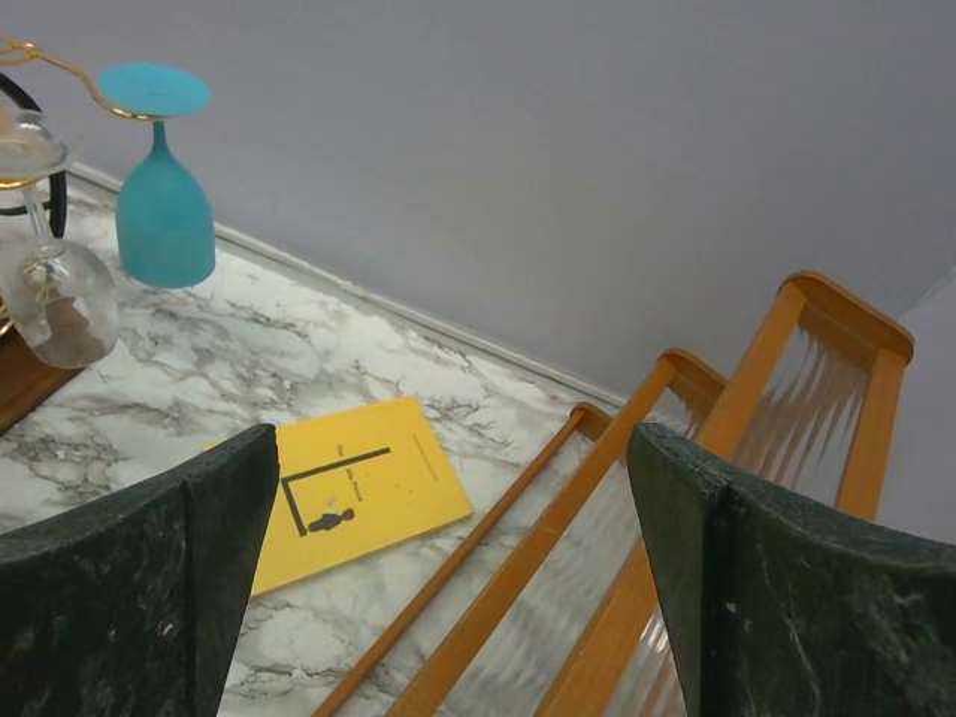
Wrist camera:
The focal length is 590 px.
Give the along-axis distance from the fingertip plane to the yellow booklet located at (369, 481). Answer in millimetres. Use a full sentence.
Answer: The axial distance from the jaws to the yellow booklet located at (369, 481) is 188mm.
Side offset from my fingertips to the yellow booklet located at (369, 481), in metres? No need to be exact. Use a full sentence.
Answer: To be in line with the yellow booklet located at (369, 481), the fingertips should slide 0.10m to the left.
